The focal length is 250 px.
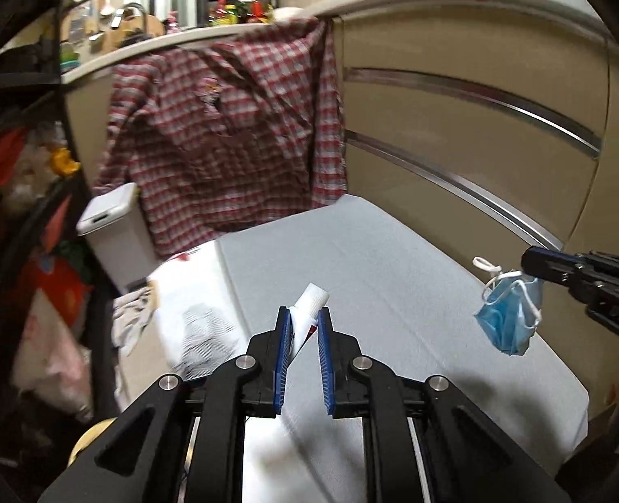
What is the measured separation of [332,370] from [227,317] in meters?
0.296

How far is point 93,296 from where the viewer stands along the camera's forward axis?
60.7 centimetres

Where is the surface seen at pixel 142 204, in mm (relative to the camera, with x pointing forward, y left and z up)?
(754, 607, 172)

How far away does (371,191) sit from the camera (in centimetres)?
62.7

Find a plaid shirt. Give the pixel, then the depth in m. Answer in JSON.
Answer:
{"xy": [231, 129], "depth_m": 0.731}

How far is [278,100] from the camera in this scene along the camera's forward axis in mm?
592

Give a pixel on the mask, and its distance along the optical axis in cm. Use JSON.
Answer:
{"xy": [508, 316], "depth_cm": 14.9}

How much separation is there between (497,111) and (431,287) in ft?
1.029

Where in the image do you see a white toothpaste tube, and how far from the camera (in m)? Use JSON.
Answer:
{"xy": [310, 308], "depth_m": 0.123}

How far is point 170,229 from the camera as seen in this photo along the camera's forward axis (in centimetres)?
86.9

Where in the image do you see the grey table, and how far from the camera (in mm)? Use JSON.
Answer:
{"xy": [386, 251], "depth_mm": 450}

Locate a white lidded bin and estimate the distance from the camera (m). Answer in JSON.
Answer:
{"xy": [109, 227], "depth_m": 0.560}

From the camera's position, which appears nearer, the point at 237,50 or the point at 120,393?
the point at 120,393

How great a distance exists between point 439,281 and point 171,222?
2.990 feet

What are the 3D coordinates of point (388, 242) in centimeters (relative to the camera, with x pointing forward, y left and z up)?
(47.1, -15.4, 1.7)

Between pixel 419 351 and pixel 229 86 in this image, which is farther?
pixel 229 86

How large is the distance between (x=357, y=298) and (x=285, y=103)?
21.49 inches

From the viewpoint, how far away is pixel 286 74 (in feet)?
1.818

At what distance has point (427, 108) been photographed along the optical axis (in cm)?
38.1

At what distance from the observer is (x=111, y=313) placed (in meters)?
0.620

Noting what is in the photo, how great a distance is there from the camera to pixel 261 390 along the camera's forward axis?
0.210ft

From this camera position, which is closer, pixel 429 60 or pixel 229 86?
pixel 429 60
